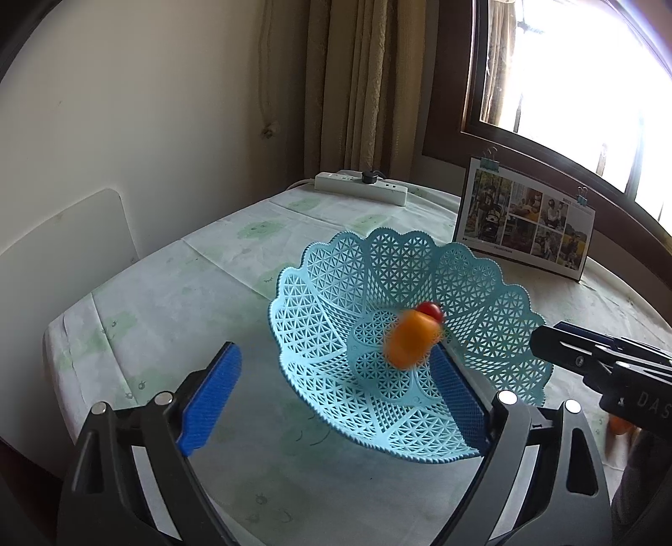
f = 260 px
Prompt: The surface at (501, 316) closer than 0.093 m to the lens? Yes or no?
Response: no

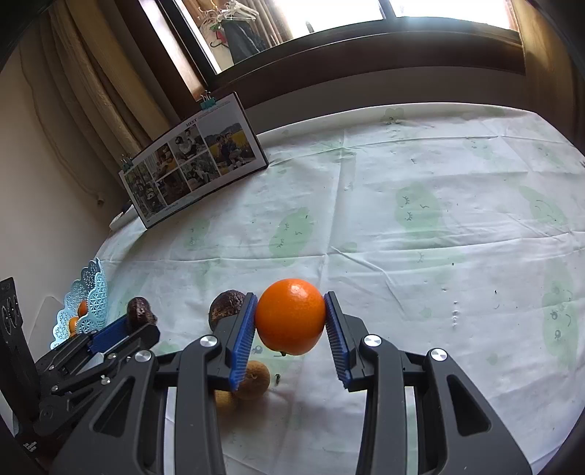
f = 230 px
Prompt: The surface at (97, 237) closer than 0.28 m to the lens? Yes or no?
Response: no

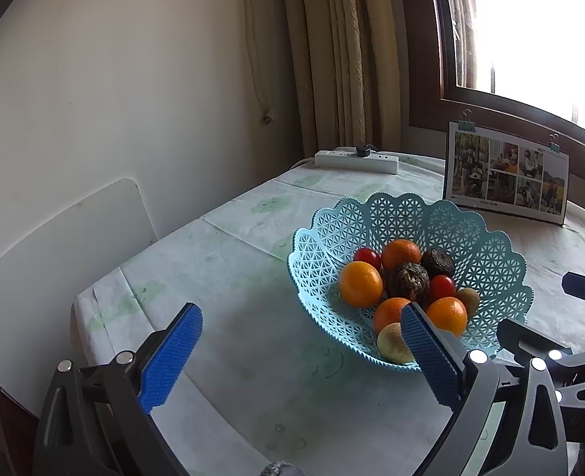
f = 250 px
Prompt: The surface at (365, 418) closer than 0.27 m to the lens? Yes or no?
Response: yes

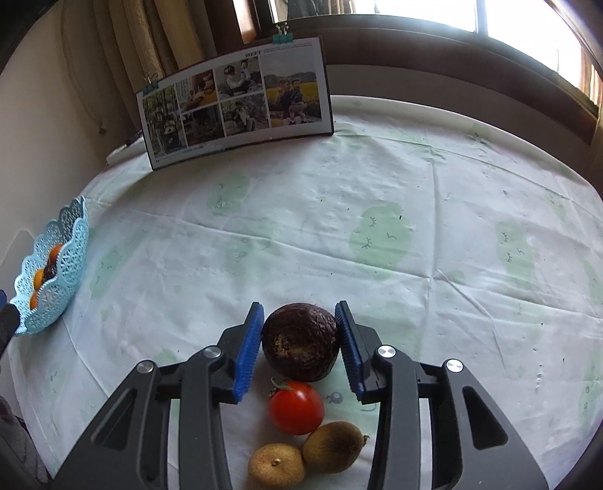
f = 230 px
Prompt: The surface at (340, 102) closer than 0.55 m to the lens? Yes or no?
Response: yes

